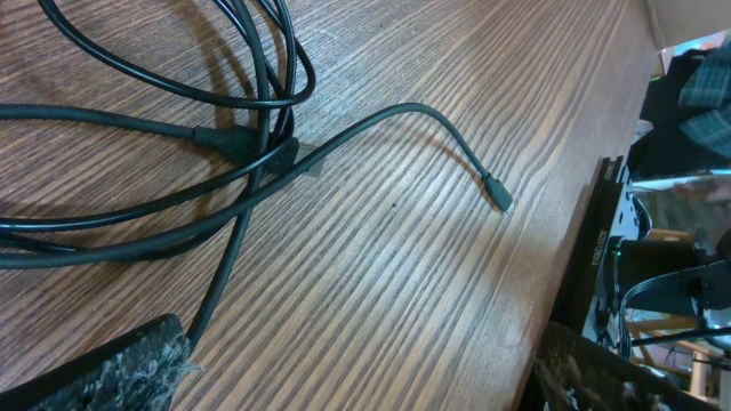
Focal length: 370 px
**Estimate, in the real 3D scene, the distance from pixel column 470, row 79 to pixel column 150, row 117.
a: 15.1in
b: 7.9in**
b

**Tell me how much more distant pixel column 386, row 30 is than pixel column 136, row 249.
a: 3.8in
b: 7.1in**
a

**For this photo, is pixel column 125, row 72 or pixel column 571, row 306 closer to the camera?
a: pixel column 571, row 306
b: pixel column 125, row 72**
b

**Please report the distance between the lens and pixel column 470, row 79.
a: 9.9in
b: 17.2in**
a

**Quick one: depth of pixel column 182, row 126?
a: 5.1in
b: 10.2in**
a

